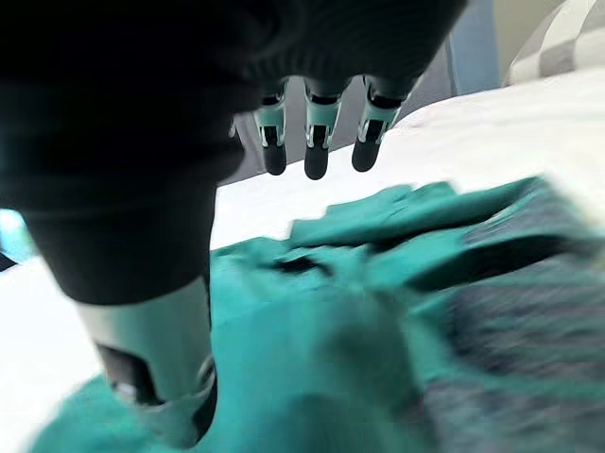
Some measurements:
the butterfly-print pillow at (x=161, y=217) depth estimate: Can't see any butterfly-print pillow.
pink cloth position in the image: Not in this picture.
point (x=113, y=353) camera distance: 6 cm.
